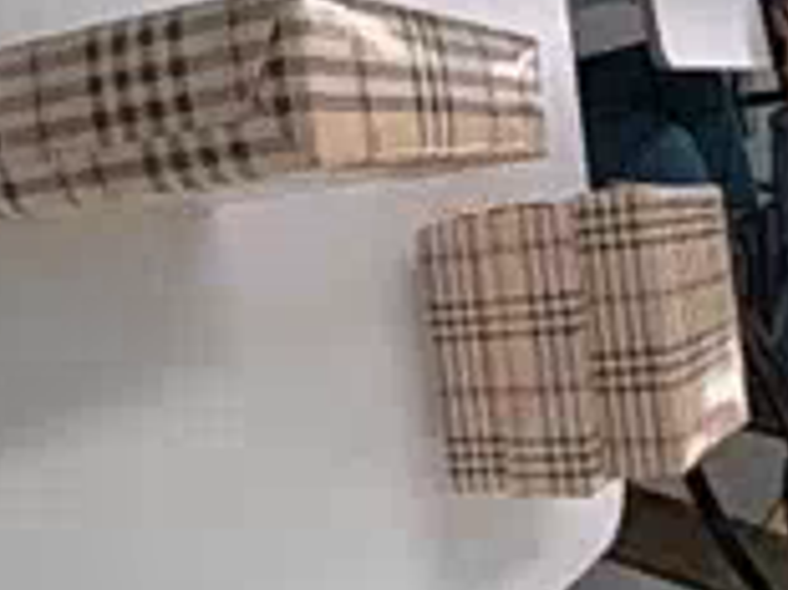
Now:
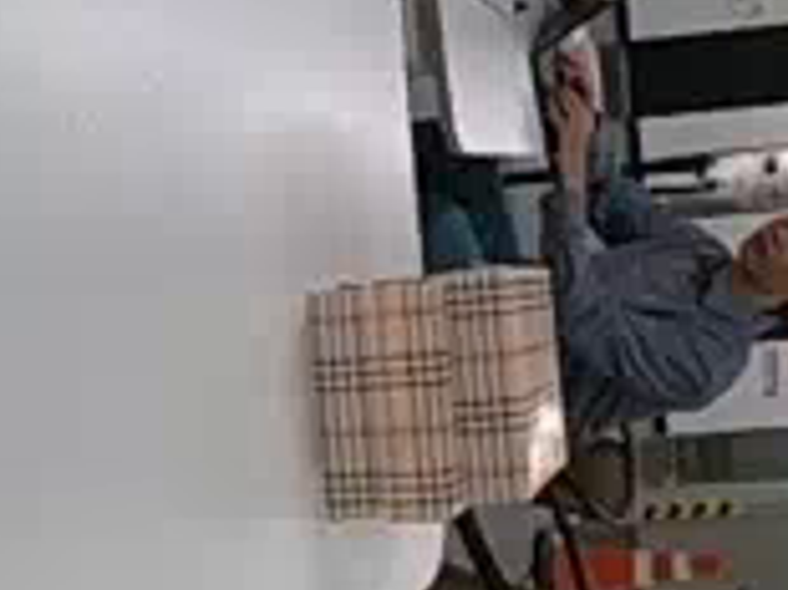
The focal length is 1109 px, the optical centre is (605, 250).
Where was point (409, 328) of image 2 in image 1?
[529, 264]
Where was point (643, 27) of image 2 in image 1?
out of view
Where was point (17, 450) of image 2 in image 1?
out of view
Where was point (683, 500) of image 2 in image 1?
out of view
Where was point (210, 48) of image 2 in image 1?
out of view
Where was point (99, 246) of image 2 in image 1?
hidden
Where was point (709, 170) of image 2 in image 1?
out of view
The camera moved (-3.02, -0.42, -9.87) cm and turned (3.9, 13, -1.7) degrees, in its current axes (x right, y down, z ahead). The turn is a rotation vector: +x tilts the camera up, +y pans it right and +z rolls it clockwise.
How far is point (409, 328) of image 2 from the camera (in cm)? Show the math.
Match in image 1: (529, 264)
Lens distortion: small
With the camera's turn undone = (529, 264) rotated by (-3.9, -13, 1.7) degrees = (265, 336)
Parallax in x = 265 - 409 = -144 px
Pixels from centre = 265 - 605 = -340 px
Depth = (focal length * move right - pixels from centre * move ahead) / parallax = (1109 * (-3.02) - (-340) * (-9.87)) / (-144) = (-3349.18 - 3355.8) / (-144) = -6704.98 / (-144) = 46.6 cm
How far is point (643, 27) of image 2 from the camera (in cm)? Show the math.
Match in image 1: out of view, so can't triangulate
Depth ≈ 813.1 cm
